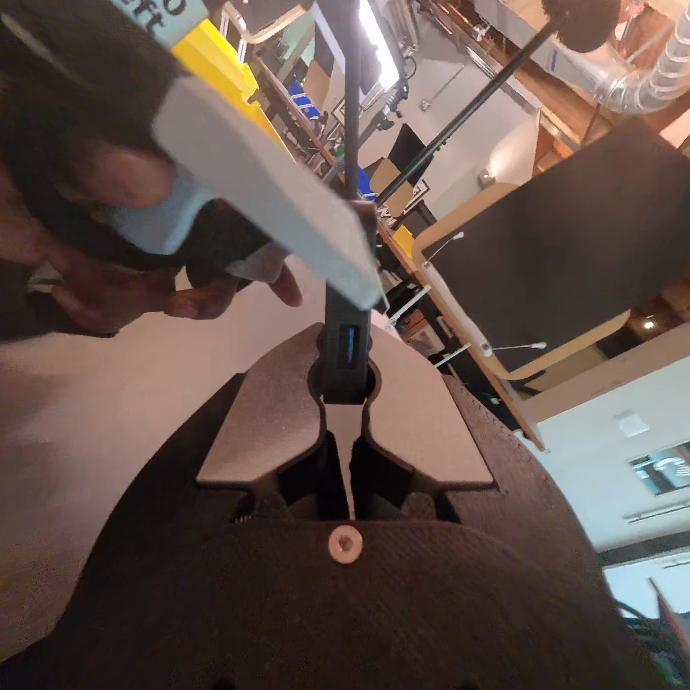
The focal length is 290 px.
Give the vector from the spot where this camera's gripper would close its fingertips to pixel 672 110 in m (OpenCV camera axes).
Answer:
(2.629, -1.874, 2.178)

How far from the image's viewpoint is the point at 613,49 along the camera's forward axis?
92.82 inches

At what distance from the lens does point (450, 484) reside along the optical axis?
0.209 ft

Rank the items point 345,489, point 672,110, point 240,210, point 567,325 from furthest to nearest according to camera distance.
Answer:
point 672,110 > point 567,325 > point 345,489 > point 240,210

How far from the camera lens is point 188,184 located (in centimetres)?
6.8

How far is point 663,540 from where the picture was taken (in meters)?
3.42

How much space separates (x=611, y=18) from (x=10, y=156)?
6.449ft

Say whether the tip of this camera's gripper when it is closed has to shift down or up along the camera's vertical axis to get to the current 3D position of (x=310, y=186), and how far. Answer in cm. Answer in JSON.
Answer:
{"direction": "up", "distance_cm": 2.7}

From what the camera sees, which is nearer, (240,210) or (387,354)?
(240,210)

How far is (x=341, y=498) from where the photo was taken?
0.835 ft

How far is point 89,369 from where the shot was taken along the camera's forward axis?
0.17m

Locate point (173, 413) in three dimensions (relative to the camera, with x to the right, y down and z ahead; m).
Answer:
(-0.117, 0.046, 0.197)

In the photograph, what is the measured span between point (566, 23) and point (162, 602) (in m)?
2.11

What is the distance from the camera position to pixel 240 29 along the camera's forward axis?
2.699 ft

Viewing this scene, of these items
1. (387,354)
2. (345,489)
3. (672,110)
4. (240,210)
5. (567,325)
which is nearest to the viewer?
(240,210)

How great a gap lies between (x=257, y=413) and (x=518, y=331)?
0.54 meters

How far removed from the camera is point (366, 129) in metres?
0.81

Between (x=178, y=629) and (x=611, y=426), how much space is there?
5047mm

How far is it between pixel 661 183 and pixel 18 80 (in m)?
0.77

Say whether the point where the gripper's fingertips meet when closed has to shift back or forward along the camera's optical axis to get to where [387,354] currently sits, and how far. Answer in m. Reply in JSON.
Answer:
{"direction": "back", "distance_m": 0.040}

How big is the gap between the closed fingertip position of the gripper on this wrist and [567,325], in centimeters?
50.7

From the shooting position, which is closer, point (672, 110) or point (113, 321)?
point (113, 321)

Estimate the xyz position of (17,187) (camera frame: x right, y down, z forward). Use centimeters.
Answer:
(-8.9, -4.3, 7.9)

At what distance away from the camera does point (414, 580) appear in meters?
0.05

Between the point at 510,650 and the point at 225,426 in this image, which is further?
the point at 225,426

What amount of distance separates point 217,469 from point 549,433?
4.97 meters

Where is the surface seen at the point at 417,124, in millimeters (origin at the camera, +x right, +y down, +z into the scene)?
(1190, -3605, 4734)
